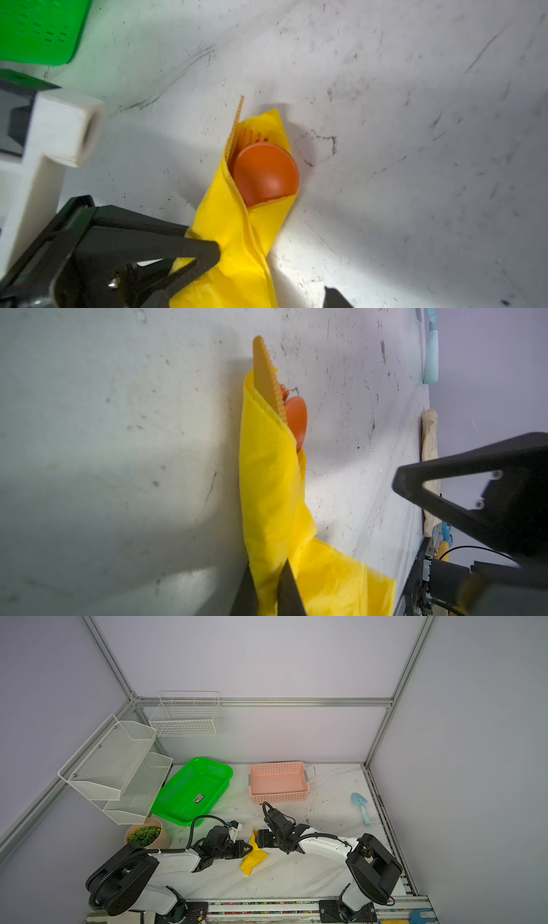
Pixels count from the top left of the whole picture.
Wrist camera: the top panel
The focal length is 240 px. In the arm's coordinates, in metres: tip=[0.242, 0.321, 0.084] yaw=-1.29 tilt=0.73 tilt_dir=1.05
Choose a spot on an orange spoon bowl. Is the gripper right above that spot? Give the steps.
Orange spoon bowl: at (265, 173)
Spot straight below the gripper: (294, 254)
Gap right in the picture ≈ -0.011 m
Gap up in the picture ≈ 0.049 m
Picture right, in the arm's axes = (cos(yaw), sin(yaw)) = (cos(-1.29), sin(-1.29)) = (0.277, -0.961)
Picture up, in the arm's axes = (-sin(yaw), cos(yaw)) = (0.961, 0.277)
Move = gap right * picture right + gap up * picture up = -0.011 * (0.277, -0.961) + 0.049 * (0.961, 0.277) = (0.044, 0.024) m
Target = tip + move = (0.242, 0.321) + (0.044, 0.024) = (0.286, 0.345) m
Distance to move = sqrt(0.044^2 + 0.024^2) = 0.050 m
Lined up (within 0.02 m)? 0.050 >= 0.02, so no
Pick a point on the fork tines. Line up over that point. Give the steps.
Fork tines: at (241, 136)
Spot straight below the gripper: (294, 254)
Gap right in the picture ≈ -0.025 m
Gap up in the picture ≈ 0.070 m
Picture right, in the arm's axes = (cos(yaw), sin(yaw)) = (cos(-1.29), sin(-1.29)) = (0.277, -0.961)
Picture up, in the arm's axes = (-sin(yaw), cos(yaw)) = (0.961, 0.277)
Move = gap right * picture right + gap up * picture up = -0.025 * (0.277, -0.961) + 0.070 * (0.961, 0.277) = (0.060, 0.043) m
Target = tip + move = (0.242, 0.321) + (0.060, 0.043) = (0.302, 0.364) m
Distance to move = sqrt(0.060^2 + 0.043^2) = 0.074 m
Lined up to begin with (within 0.02 m)? 0.074 >= 0.02, so no
